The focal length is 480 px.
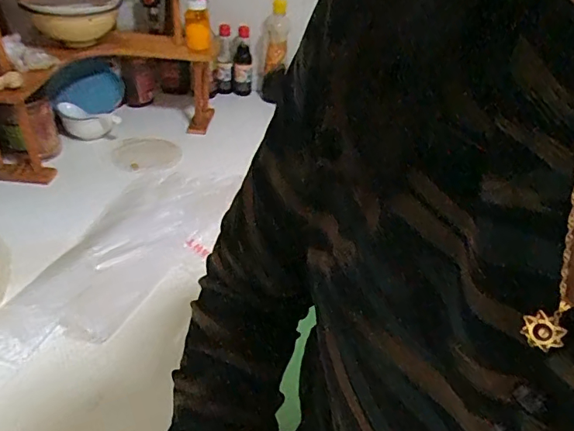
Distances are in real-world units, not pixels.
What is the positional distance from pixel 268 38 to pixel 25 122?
1.884 feet

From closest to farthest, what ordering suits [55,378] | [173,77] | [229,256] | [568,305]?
[568,305]
[229,256]
[55,378]
[173,77]

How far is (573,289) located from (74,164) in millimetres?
1007

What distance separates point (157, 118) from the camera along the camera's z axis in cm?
122.4

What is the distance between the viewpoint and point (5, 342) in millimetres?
602

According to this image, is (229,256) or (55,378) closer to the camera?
(229,256)

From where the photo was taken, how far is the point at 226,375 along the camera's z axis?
340 millimetres

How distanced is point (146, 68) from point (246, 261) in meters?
0.906

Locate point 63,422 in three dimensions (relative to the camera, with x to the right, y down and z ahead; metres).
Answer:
(-0.248, 0.229, 0.531)

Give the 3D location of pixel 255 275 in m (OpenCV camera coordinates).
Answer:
(-0.023, 0.044, 0.348)

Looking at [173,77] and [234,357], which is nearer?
[234,357]

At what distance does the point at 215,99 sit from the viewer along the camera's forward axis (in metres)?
1.244

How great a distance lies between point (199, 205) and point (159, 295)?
0.187m

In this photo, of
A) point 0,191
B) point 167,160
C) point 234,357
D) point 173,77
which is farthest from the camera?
point 173,77

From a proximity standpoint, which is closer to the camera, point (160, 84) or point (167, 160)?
point (167, 160)

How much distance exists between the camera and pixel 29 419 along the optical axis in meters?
0.530

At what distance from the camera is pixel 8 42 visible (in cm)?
88.7

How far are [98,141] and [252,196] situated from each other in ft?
2.830

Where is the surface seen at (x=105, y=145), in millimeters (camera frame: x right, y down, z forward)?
(-407, -157, 1072)

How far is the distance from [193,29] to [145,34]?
270 millimetres

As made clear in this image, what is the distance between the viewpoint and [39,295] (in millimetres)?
660

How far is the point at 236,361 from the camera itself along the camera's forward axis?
342 mm

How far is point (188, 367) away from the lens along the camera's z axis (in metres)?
0.359
